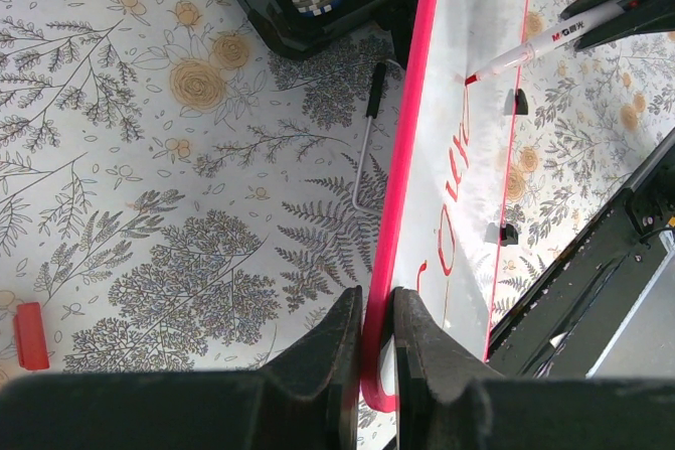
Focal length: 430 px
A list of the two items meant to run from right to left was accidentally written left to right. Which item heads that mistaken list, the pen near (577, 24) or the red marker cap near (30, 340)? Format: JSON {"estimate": "the red marker cap"}
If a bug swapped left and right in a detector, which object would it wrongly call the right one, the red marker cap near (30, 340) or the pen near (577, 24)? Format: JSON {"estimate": "the red marker cap"}
